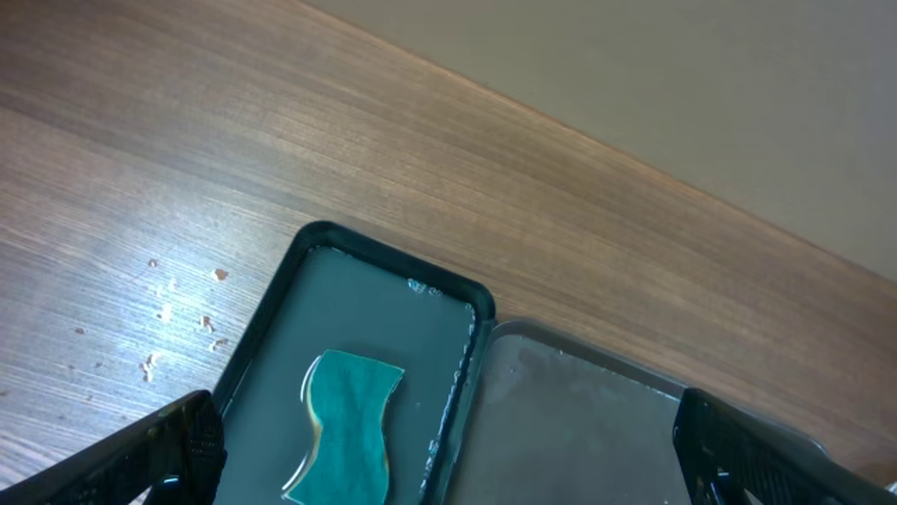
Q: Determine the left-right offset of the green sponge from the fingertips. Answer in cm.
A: Left 7.6 centimeters.
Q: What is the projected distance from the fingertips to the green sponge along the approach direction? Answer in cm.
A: Roughly 21.2 centimeters.
